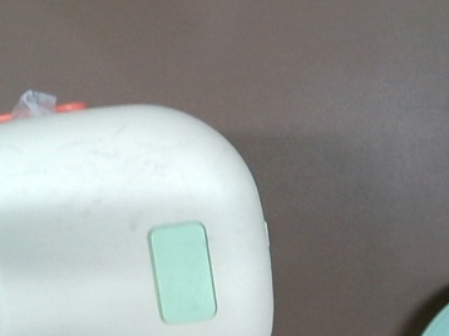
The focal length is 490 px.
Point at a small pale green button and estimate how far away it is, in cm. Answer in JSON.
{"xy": [181, 255], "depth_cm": 21.5}
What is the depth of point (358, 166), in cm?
39.1
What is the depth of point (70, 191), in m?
0.21
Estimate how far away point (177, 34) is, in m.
0.39
